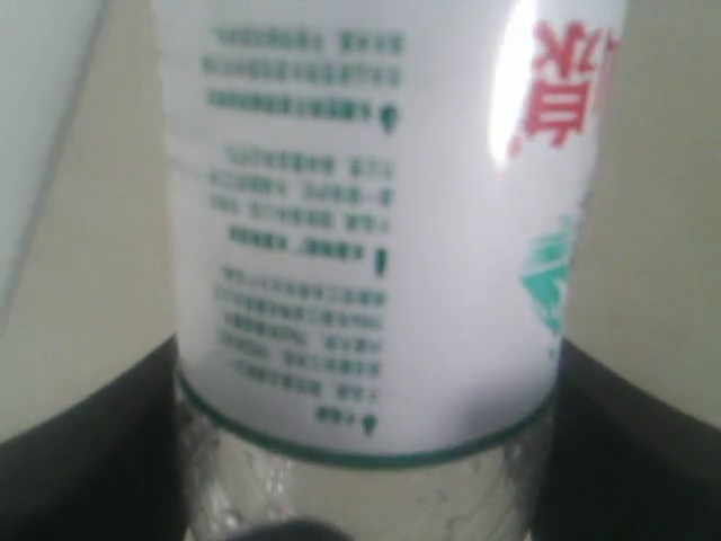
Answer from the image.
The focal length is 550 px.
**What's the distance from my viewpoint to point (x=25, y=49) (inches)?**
approximately 16.5 in

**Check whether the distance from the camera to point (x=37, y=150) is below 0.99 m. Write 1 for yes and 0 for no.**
1

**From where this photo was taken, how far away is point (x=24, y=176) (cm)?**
approximately 43.3 cm

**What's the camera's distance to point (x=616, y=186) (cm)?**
approximately 34.7 cm

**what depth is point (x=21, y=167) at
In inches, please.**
approximately 17.0 in

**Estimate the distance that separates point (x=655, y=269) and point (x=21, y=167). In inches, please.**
approximately 17.8 in

